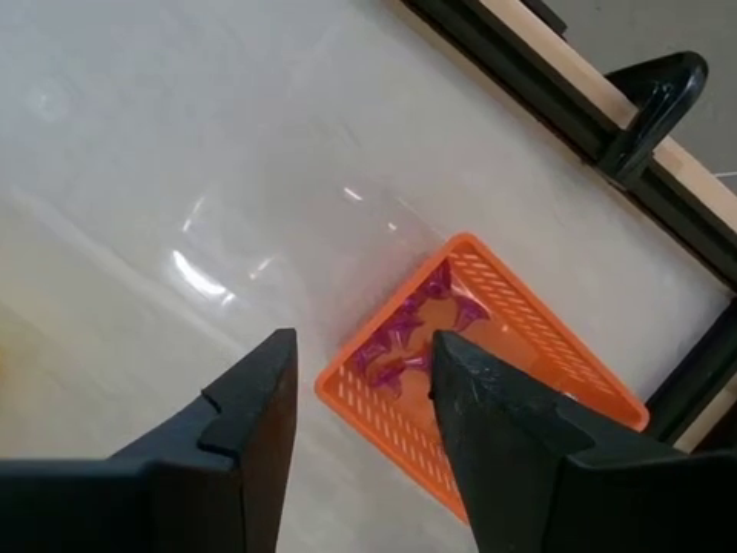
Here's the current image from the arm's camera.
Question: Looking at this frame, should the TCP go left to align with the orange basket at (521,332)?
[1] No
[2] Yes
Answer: 1

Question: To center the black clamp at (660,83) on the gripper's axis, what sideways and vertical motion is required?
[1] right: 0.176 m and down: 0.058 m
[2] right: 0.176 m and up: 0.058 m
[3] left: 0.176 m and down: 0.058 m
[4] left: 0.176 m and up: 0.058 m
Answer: 2

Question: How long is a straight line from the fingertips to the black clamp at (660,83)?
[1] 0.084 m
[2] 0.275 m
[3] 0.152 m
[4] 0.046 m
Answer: 2

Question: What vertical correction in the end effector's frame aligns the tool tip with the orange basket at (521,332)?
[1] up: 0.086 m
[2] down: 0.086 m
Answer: 2

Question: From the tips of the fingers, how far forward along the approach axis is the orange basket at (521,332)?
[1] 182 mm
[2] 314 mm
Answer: 1

